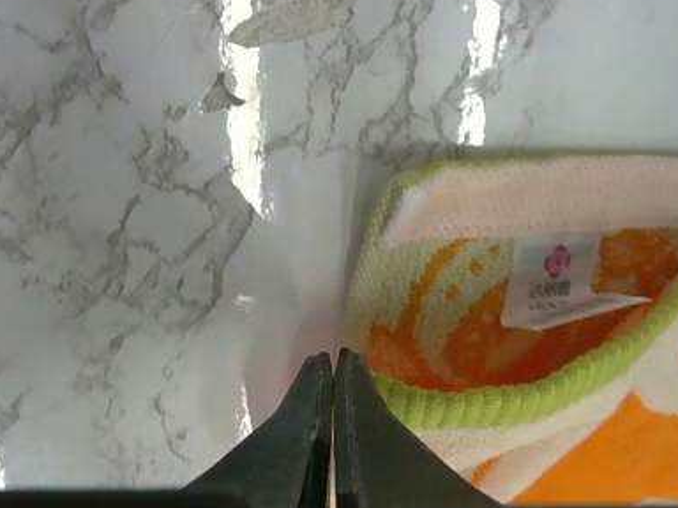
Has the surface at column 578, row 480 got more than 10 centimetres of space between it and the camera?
yes
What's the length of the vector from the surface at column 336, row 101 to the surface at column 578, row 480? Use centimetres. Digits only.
16.6
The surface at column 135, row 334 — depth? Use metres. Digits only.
0.152
